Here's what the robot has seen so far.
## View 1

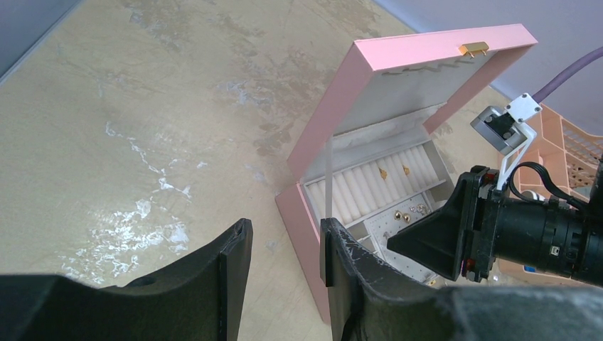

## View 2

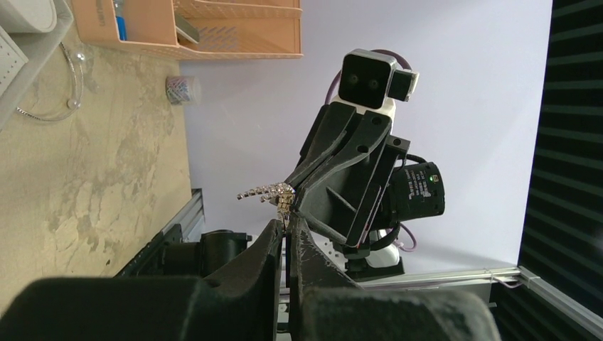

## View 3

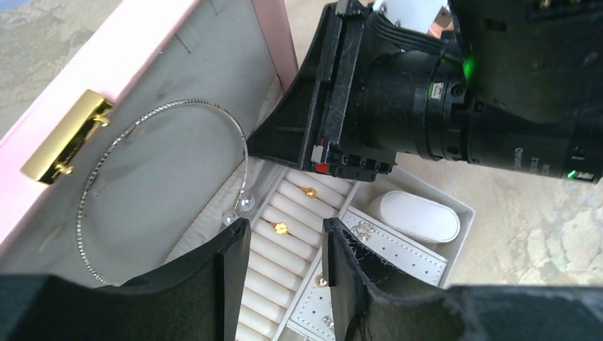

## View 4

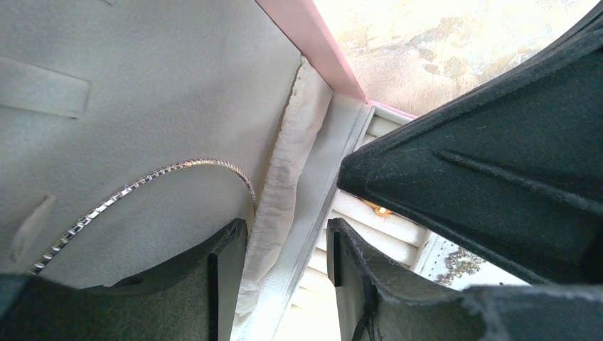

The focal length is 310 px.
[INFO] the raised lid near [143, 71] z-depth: 0.075 m.
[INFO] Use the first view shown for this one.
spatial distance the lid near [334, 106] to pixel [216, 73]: 0.246 m.
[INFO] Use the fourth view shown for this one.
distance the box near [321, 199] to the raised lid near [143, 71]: 0.128 m.
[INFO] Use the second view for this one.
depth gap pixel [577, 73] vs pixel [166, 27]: 1.533 m.
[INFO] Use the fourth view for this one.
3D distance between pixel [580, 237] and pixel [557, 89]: 0.037 m.
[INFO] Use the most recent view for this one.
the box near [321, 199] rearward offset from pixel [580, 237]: 0.109 m.
